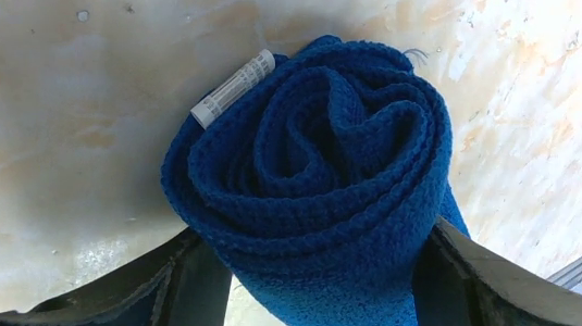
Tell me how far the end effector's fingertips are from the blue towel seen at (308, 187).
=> Looks like 0.04 metres.
